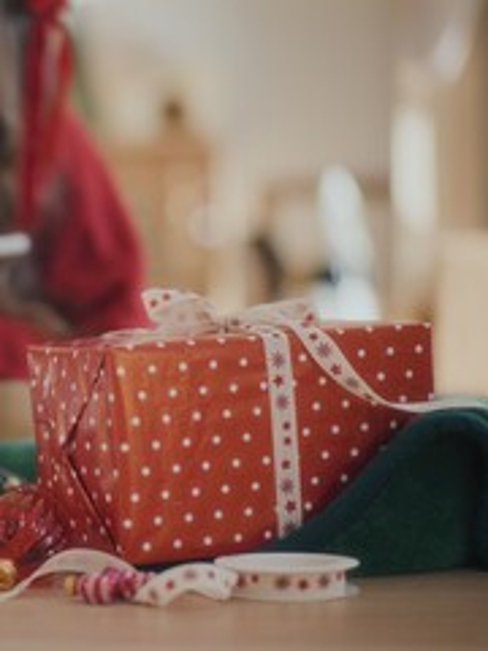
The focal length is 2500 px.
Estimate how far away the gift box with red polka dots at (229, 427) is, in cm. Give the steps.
Edges: (31, 397), (433, 397)
Physical size ≈ 18.0 cm
Size in pixels = 433 − 31 = 402 px
Distance = focal length × physical size ÷ size in pixels = 2500 × 18.0 ÷ 402 = 111.9 cm
